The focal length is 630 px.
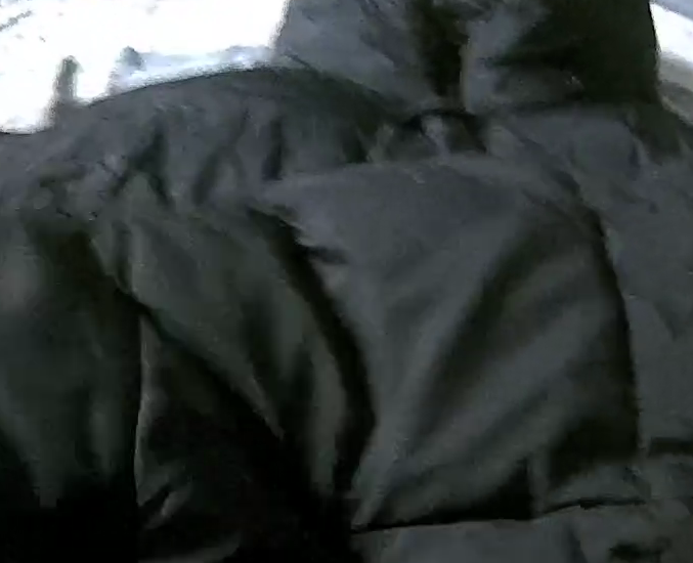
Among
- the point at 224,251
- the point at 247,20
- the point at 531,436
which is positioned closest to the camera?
the point at 531,436

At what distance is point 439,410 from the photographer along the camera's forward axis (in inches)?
5.61

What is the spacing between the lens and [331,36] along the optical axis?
40.8 centimetres

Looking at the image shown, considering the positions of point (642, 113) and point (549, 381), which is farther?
point (642, 113)

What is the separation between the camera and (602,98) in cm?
35.9

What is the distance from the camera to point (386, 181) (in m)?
0.189

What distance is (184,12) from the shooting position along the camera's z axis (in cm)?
68.9

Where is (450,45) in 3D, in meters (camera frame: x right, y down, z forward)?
(0.076, -0.159, 0.402)

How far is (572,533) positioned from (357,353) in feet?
0.218

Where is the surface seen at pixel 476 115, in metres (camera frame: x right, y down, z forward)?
(0.077, -0.096, 0.349)

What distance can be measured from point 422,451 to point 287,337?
41mm

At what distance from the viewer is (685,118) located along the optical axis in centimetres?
45.3

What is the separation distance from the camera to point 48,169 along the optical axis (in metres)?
0.321

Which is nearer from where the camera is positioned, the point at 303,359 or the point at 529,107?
the point at 303,359

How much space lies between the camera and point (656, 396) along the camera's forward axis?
0.481 ft

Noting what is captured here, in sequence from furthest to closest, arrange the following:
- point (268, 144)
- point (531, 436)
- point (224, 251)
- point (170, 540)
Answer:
point (268, 144) > point (224, 251) > point (531, 436) > point (170, 540)

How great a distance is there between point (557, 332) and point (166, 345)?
0.311 feet

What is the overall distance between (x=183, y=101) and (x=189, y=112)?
13mm

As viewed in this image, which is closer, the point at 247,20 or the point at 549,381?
the point at 549,381

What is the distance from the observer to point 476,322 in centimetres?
15.2

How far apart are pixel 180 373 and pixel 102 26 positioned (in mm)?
702

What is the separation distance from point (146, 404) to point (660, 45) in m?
0.683

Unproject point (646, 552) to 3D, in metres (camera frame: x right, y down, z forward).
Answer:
(0.069, 0.053, 0.119)
